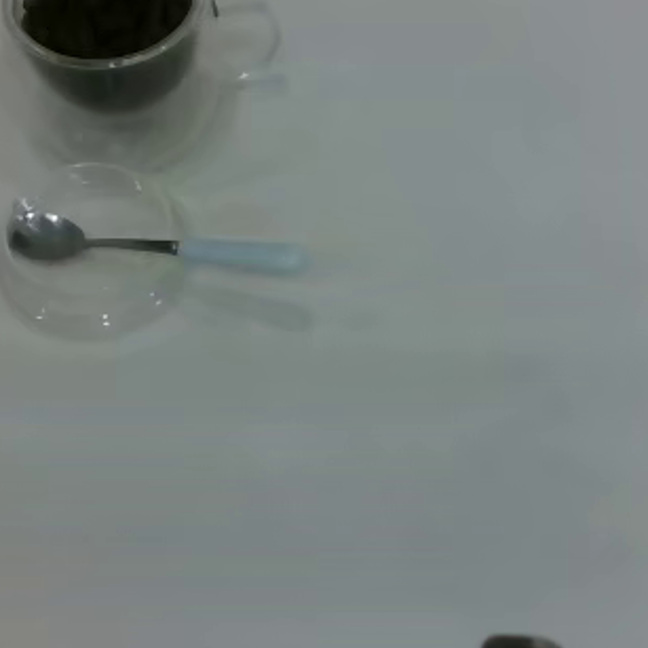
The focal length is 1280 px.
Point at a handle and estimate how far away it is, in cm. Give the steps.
Pixel: (264, 258)
Opposite edges: (178, 252), (304, 260)
Span in the image = √((304 − 178)² + (260 − 252)²) = 126 px
Real span ≈ 5.7 cm
Distance = focal length × real span / span in the image = 1280 × 5.7 / 126 = 57.9 cm
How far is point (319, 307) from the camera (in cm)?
55.7
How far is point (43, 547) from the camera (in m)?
0.50
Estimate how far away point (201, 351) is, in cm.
54.6
